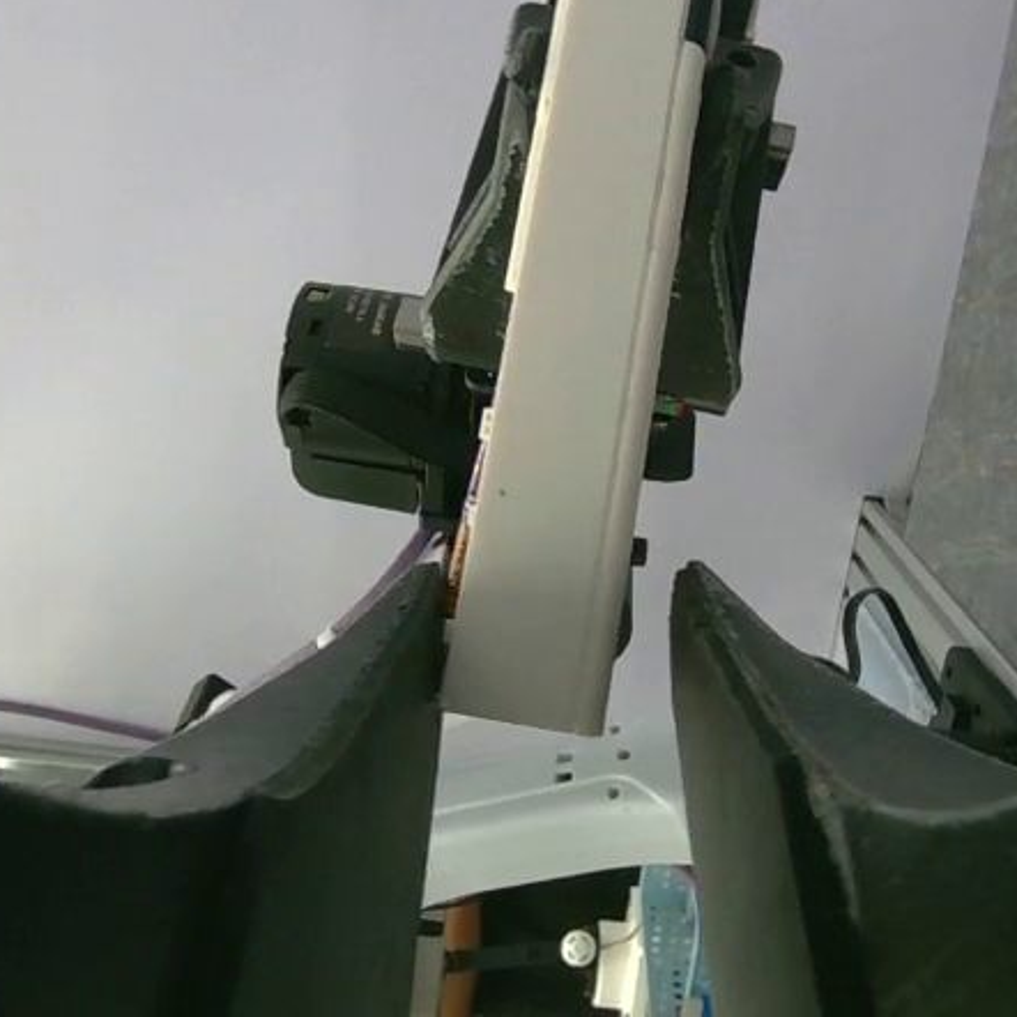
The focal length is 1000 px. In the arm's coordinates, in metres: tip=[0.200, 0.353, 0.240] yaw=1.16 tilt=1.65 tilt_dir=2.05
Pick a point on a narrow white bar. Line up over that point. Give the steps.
Narrow white bar: at (544, 574)
Where the gripper would land: right of the image
Error right in the image ≈ 0.007 m, ignoring height (the point only appears left of the landing spot because of the viewpoint)
Error up in the image ≈ -0.019 m
Image right, in the arm's axes = (cos(yaw), sin(yaw)) = (cos(1.16), sin(1.16)) = (0.399, 0.917)
Image up, in the arm's axes = (-sin(yaw), cos(yaw)) = (-0.917, 0.399)
Move = error right × image right + error up × image up = 0.007 × (0.399, 0.917) + (-0.019) × (-0.917, 0.399) = (0.020, -0.001) m
New position = tip + move = (0.200, 0.353) + (0.020, -0.001) = (0.220, 0.352) m
Length of the move = √(0.020² + (-0.001)²) = 0.02002 m
Lined up before moving (within 0.02 m)? 0.02002 ≥ 0.02, so no
